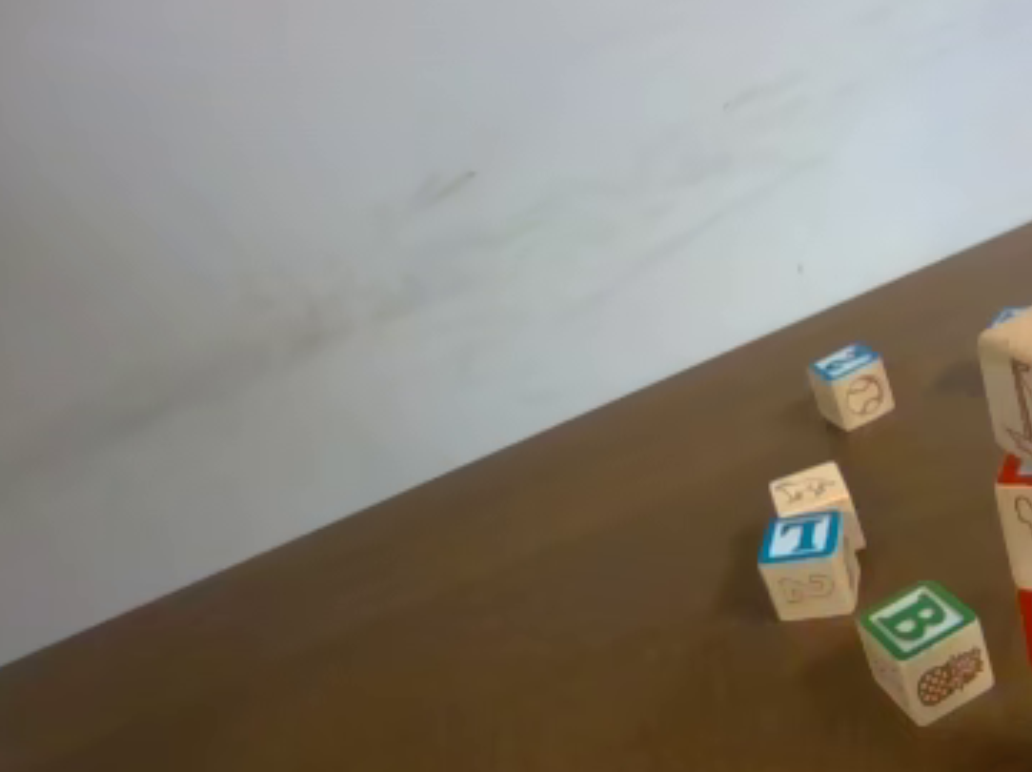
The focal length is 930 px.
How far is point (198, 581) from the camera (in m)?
0.670
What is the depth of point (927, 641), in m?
0.298
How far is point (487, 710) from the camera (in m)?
0.411
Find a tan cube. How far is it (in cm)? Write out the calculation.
Location: (847, 381)
Opposite edges: (835, 352), (867, 422)
Size in pixels = sqrt((867 - 835)^2 + (422 - 352)^2) = 77 px
True size ≈ 4.0 cm
Depth = focal length * true size / size in pixels = 930 * 4.0 / 77 = 48.3 cm
